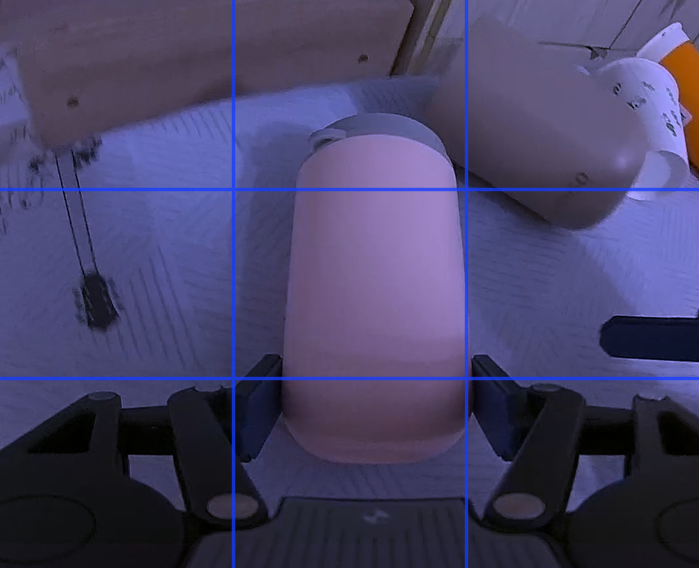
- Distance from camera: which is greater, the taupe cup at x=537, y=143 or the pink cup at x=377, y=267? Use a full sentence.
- Of the taupe cup at x=537, y=143 and the pink cup at x=377, y=267, the one farther from the camera is the taupe cup.
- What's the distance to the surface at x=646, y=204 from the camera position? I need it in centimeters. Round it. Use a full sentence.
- The surface at x=646, y=204 lies at roughly 29cm from the camera.
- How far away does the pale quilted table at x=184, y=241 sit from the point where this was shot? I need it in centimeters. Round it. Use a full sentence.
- The pale quilted table at x=184, y=241 sits 19cm from the camera.
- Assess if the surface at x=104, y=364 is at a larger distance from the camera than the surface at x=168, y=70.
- no
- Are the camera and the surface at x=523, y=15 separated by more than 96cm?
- no
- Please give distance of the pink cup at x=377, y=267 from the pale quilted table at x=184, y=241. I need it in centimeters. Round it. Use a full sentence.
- Measured in 3D, the distance from the pink cup at x=377, y=267 to the pale quilted table at x=184, y=241 is 10cm.
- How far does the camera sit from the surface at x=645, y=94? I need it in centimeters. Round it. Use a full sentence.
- Measured from the camera, the surface at x=645, y=94 is 26cm away.
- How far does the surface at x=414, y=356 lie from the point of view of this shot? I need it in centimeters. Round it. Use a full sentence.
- Relative to the camera, the surface at x=414, y=356 sits at a depth of 13cm.
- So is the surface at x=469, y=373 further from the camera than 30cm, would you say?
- no
